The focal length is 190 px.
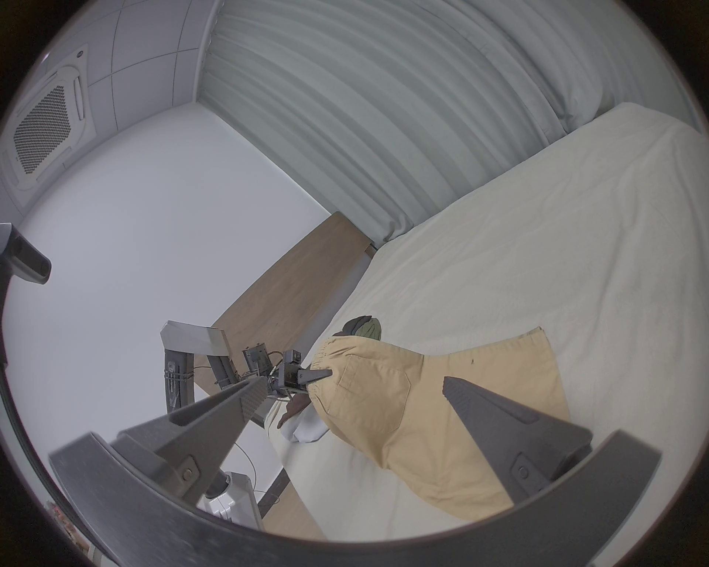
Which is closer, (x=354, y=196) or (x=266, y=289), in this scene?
(x=266, y=289)

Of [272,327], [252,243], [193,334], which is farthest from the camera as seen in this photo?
[252,243]

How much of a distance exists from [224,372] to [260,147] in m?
1.726

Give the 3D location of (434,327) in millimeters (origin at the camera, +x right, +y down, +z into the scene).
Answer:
(203, 109, 458)

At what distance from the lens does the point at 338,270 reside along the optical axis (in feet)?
4.388

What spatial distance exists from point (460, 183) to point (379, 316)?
0.917 m

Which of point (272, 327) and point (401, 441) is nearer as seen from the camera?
point (401, 441)

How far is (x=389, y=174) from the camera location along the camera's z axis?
114.0 centimetres

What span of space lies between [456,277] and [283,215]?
1247 millimetres

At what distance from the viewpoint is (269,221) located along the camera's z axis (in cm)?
125.2

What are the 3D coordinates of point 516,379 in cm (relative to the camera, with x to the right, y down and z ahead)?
(23.4, 13.7, 20.7)

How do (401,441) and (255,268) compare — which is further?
(255,268)

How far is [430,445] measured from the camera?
0.228 metres

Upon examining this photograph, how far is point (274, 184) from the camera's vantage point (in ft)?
4.461

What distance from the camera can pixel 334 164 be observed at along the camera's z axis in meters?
1.230

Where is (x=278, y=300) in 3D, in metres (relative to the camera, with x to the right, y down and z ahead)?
(-0.435, 0.096, 1.062)

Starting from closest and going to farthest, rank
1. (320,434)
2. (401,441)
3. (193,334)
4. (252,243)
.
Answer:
1. (401,441)
2. (193,334)
3. (320,434)
4. (252,243)

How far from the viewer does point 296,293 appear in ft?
3.705

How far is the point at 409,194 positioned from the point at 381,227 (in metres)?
0.333

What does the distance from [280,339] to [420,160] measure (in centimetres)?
130.3

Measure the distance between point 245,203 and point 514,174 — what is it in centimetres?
162.1

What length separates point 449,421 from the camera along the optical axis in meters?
0.241

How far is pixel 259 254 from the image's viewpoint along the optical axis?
1.145 metres
